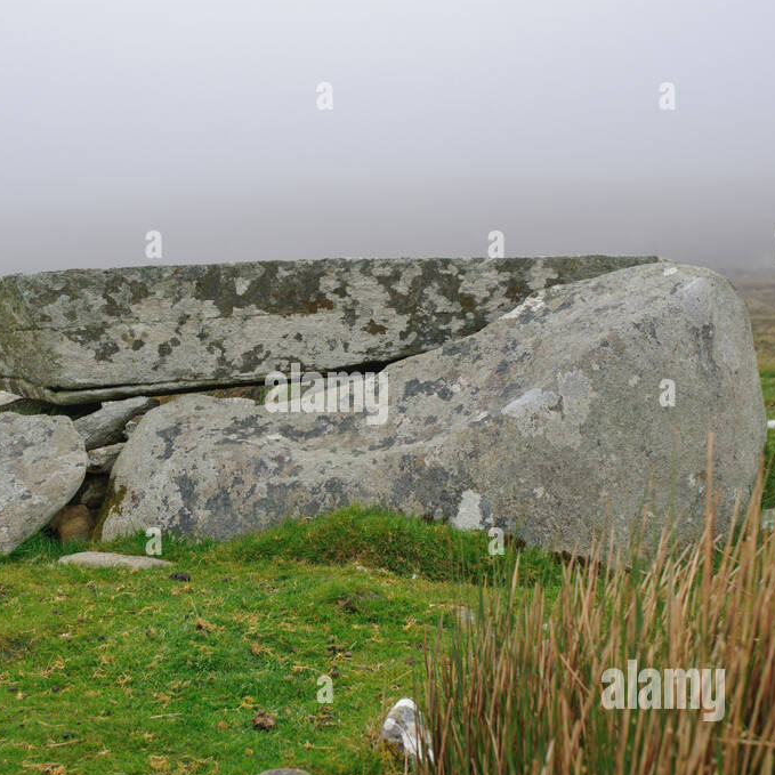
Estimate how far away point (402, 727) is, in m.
4.707
